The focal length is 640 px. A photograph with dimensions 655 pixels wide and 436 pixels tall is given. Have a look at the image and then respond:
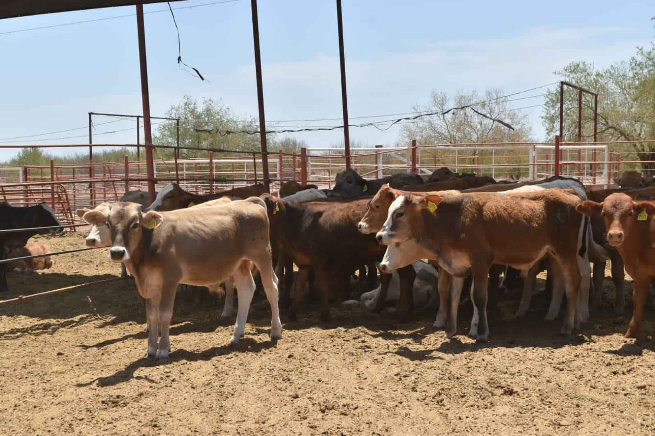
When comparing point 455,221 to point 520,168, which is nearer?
point 455,221

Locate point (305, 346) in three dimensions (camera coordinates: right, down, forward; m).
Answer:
(-0.21, 1.25, 6.20)

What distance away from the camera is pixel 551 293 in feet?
26.3

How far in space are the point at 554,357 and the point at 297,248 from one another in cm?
330

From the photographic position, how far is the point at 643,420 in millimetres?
4176

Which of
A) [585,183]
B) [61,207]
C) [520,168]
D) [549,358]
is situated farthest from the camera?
[520,168]

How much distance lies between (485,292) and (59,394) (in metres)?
3.99

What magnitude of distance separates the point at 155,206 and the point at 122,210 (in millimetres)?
3498

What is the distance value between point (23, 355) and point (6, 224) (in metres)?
5.09

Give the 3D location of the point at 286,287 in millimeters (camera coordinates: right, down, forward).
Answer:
(-508, 857, 7840)

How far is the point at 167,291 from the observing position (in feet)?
19.1

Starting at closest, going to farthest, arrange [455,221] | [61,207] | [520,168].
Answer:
[455,221] < [61,207] < [520,168]

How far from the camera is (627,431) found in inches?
159

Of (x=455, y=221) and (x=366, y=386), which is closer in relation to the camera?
(x=366, y=386)

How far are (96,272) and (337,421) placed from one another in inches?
304

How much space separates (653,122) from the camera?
31.3 meters

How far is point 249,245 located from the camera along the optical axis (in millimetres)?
6527

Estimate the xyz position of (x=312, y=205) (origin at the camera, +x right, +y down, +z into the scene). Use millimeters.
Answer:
(-185, -156, 7996)

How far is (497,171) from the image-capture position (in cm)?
2992

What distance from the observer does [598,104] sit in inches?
1355

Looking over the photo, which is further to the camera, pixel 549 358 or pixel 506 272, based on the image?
pixel 506 272

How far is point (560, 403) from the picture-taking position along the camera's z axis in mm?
4500

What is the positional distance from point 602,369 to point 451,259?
1.87 metres
